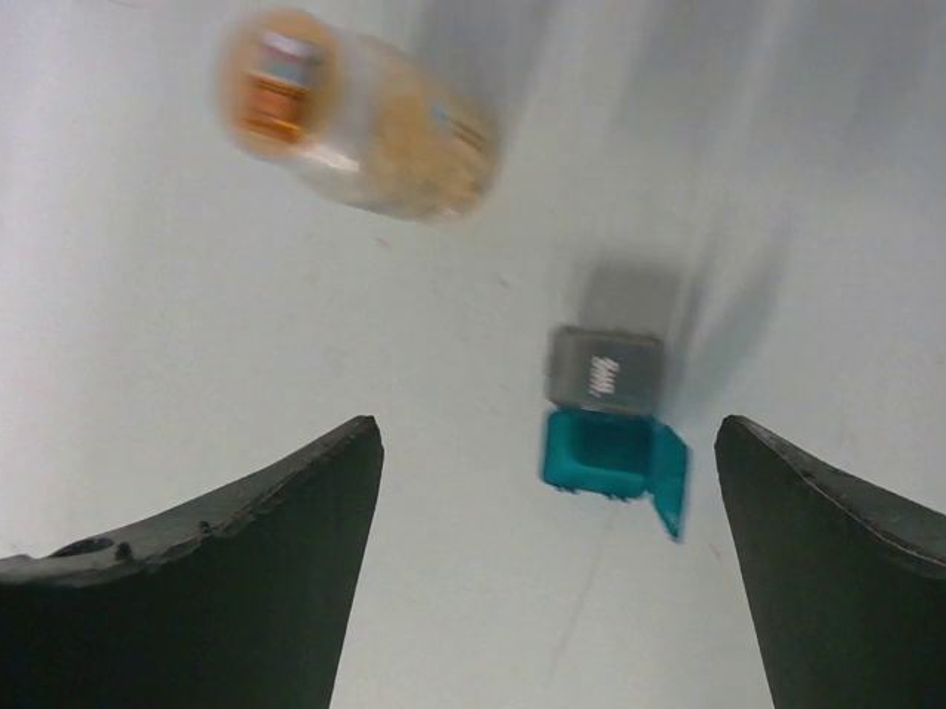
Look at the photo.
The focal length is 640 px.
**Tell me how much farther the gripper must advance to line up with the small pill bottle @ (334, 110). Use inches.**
About 2.6 in

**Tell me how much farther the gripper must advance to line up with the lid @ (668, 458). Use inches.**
About 0.8 in

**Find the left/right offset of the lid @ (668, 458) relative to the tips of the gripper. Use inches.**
Right: 1.5 in

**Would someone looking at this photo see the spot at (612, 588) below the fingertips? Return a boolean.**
True

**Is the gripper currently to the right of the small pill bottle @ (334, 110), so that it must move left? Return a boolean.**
True

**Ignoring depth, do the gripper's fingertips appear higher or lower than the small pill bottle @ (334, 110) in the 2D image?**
Lower

